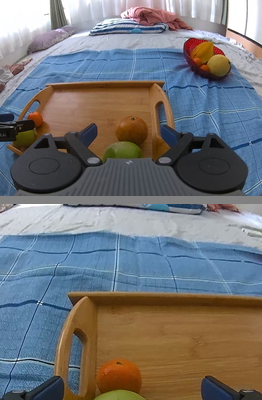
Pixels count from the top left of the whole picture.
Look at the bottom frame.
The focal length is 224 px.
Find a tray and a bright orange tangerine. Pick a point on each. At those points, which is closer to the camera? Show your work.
Tray: at (183, 327), depth ≈ 29.8 cm
Bright orange tangerine: at (119, 376), depth ≈ 18.9 cm
Depths: 18.9 < 29.8
Answer: bright orange tangerine
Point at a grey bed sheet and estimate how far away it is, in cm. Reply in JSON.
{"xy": [46, 217], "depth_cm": 78.9}
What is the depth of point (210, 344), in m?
0.277
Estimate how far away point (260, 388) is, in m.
0.226
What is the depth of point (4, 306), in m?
0.307
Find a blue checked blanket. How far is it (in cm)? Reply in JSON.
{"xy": [16, 303], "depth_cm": 31.2}
